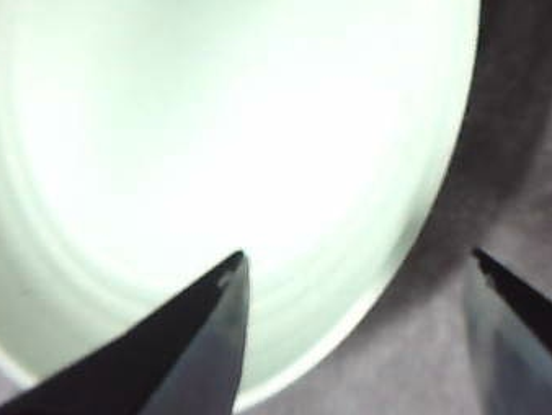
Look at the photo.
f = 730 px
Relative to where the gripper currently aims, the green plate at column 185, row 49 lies 5.0 cm left and 1.8 cm up.
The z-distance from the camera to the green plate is 20.7 cm.
